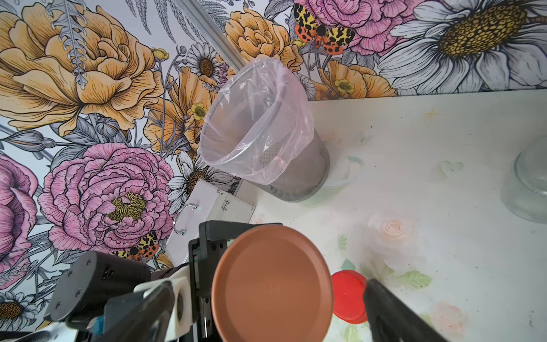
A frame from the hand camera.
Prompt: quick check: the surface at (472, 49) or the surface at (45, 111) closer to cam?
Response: The surface at (472, 49), I think.

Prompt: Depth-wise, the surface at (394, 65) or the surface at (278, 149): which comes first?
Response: It's the surface at (278, 149).

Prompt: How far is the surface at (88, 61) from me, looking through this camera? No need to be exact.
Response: 19 inches.

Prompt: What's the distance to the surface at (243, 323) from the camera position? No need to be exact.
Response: 5 inches, roughly.

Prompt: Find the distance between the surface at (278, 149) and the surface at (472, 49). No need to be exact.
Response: About 16 inches apart.

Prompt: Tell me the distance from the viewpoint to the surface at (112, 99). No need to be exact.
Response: Looks like 21 inches.

